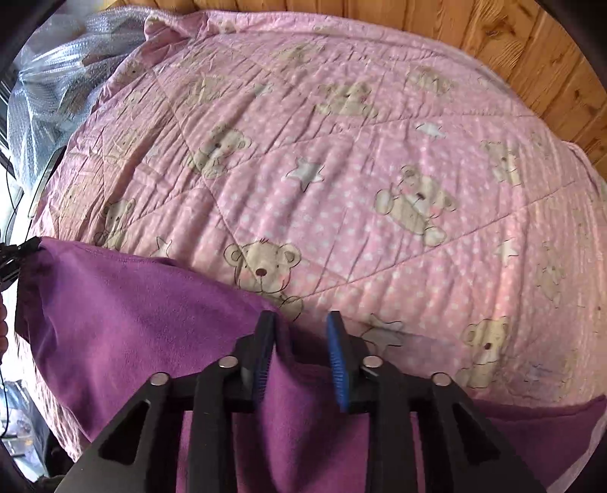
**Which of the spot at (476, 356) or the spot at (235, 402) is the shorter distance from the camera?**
The spot at (235, 402).

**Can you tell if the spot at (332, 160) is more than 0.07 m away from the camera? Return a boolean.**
True

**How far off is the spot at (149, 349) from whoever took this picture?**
About 0.115 m.

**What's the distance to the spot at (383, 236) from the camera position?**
About 0.156 m.

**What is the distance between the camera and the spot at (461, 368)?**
About 0.125 m.

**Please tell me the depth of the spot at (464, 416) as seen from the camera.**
About 0.047 m.

